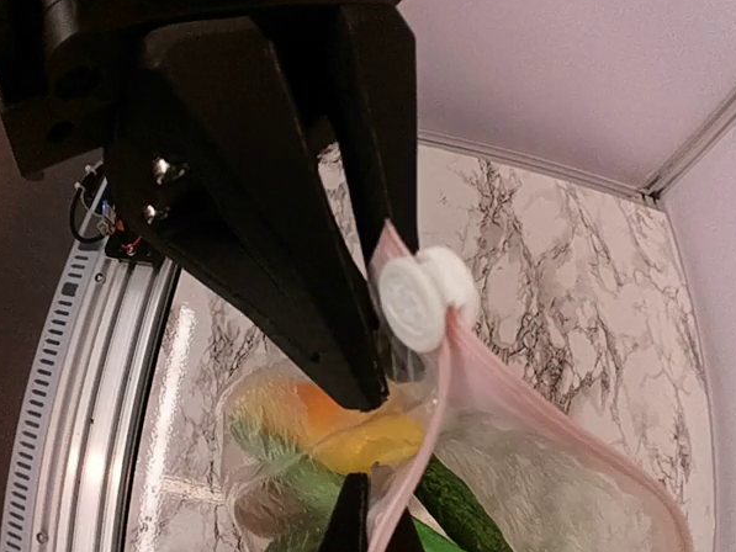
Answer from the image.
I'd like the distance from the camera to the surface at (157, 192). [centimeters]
about 8.7 cm
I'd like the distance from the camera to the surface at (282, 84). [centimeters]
about 6.3 cm
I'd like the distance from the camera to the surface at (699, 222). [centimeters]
about 55.1 cm
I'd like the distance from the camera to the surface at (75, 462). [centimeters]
about 30.6 cm
